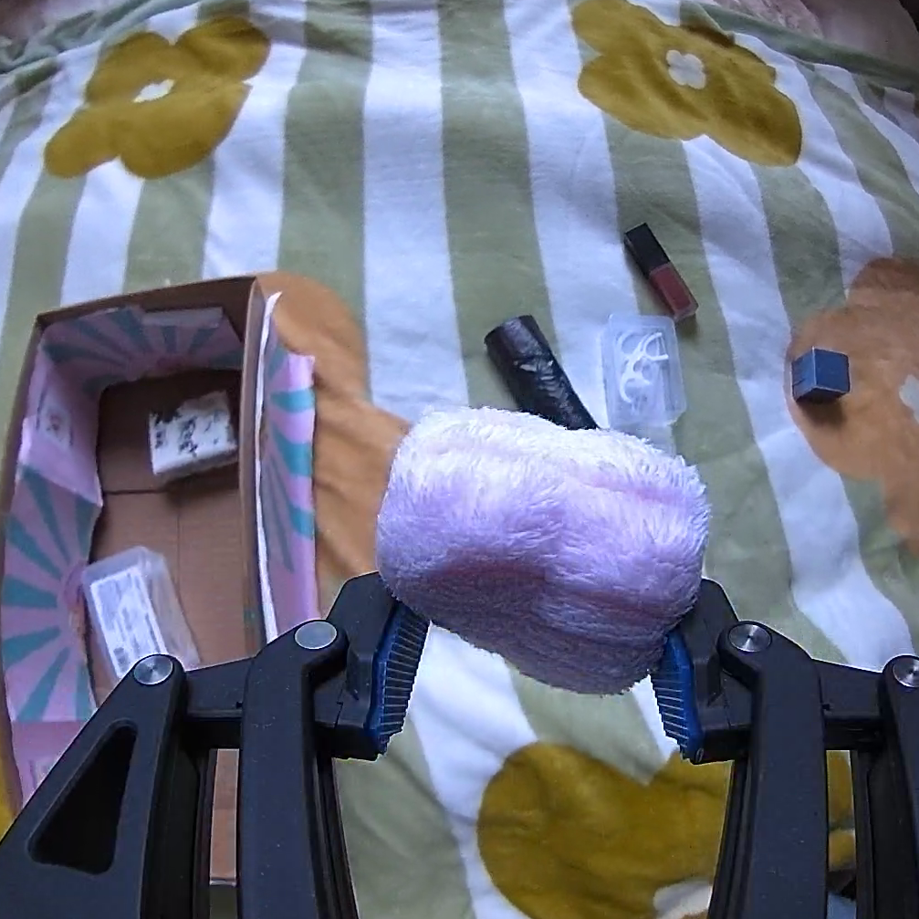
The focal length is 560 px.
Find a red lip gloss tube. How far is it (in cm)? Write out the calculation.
Pixel: (642, 245)
Opposite edges: (632, 229), (689, 317)
Size in pixels = sqrt((689 - 632)^2 + (317 - 229)^2) = 105 px
Actual size ≈ 8.5 cm
Distance from the camera = focal length * actual size / size in pixels = 560 * 8.5 / 105 = 45.3 cm
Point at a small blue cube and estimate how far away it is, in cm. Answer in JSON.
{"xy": [819, 372], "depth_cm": 41.3}
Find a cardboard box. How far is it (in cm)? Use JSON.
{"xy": [85, 496], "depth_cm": 27.7}
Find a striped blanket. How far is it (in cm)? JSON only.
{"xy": [440, 141], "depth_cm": 43.5}
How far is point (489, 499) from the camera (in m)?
0.073
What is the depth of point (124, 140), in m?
0.389
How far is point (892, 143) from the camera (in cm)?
50.1
